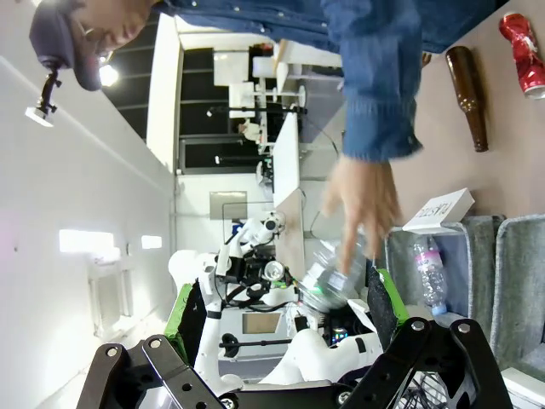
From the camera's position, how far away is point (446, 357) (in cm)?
8.6

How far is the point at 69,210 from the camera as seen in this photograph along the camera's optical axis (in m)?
2.037

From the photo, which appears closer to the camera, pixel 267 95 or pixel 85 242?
pixel 85 242

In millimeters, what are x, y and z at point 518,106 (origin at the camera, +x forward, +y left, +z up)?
(361, -385, 162)

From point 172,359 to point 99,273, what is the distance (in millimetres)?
2825

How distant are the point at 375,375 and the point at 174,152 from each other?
19.096 feet

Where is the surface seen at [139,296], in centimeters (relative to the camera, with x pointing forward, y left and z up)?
(332.9, 156.0, -100.7)

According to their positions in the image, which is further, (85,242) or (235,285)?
(85,242)

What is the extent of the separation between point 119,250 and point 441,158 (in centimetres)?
310.1

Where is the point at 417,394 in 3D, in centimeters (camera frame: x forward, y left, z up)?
(78.2, -45.4, -57.9)

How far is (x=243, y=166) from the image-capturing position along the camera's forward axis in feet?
18.433

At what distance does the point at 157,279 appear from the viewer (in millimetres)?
4157

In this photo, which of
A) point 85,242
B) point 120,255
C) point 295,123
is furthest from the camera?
point 120,255

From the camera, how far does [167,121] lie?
17.619 feet

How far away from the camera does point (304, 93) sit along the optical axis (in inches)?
190.95

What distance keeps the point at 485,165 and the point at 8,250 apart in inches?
80.27

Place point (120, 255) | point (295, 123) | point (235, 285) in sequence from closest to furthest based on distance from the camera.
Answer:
1. point (235, 285)
2. point (295, 123)
3. point (120, 255)

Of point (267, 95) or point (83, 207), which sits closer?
point (83, 207)

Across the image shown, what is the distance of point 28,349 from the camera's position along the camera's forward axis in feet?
4.192

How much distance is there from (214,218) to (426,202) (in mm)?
4944

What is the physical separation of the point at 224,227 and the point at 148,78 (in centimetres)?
324.9

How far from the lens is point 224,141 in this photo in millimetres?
5713

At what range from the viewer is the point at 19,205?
1416 millimetres
